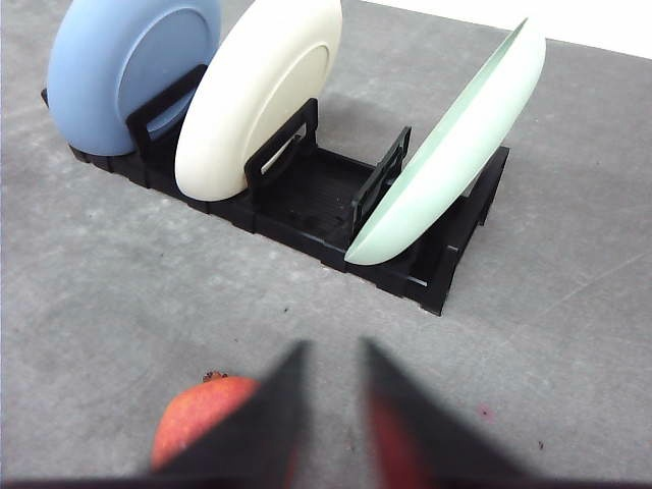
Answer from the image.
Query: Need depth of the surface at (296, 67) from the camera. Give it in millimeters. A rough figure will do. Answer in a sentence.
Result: It's 325 millimeters away.
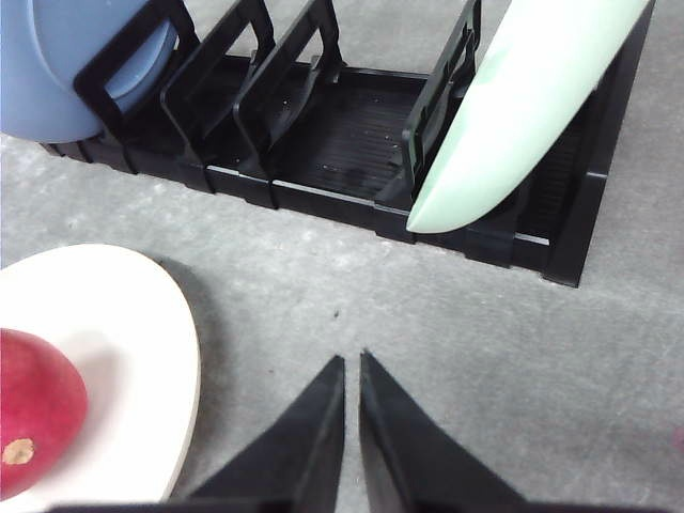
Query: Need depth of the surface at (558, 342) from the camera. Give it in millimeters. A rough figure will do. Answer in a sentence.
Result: It's 220 millimeters away.
